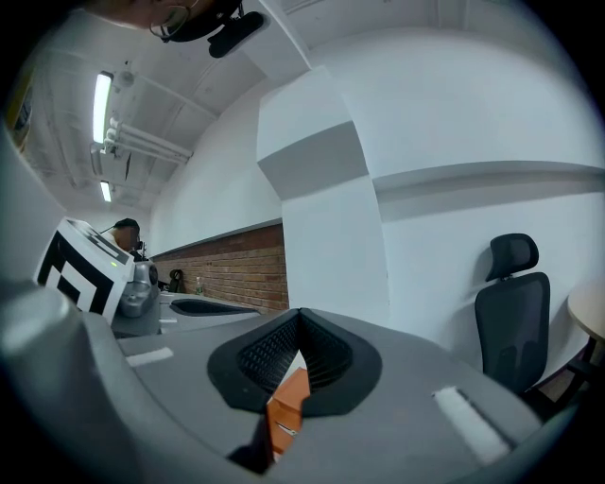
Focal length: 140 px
how far is the spot at column 388, row 197 from the spot at column 408, row 216 in real life
Roughly is fine.
126 mm
Now find how far the spot at column 404, row 181 is from the spot at column 217, row 197. Roughly is fine.
1265 mm
Which has the lower depth value, the spot at column 408, row 216 or the spot at column 302, row 312?
the spot at column 302, row 312
How far back from the lens is the spot at column 202, row 176? Roughly is fine.
1274 mm
